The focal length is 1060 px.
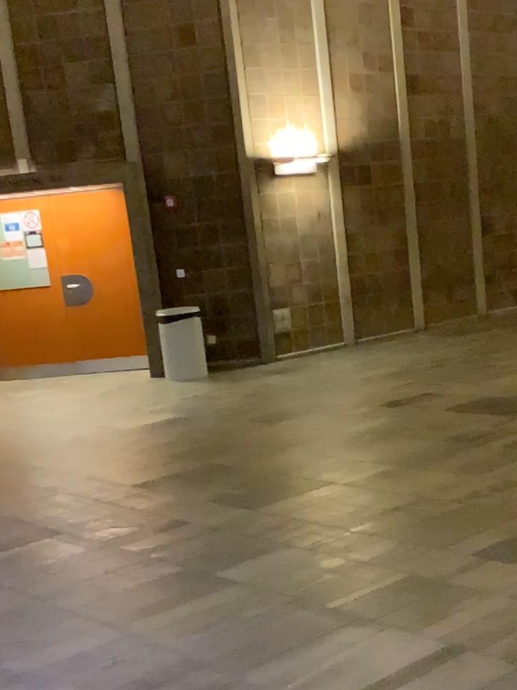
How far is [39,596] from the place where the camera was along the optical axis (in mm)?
4435

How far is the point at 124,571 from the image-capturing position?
4.65 metres

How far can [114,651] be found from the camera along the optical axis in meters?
3.75

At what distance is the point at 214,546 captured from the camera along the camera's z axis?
192 inches

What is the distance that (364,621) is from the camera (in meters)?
3.77
